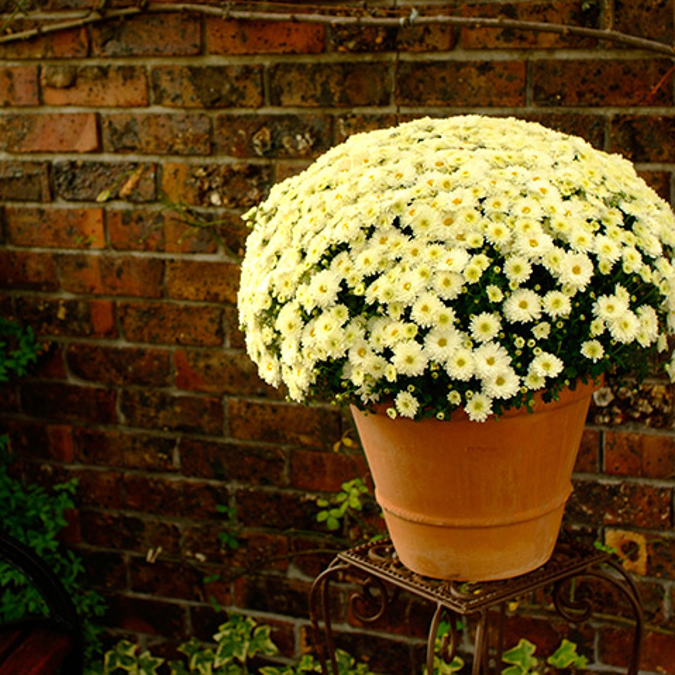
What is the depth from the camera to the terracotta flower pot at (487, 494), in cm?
114.4
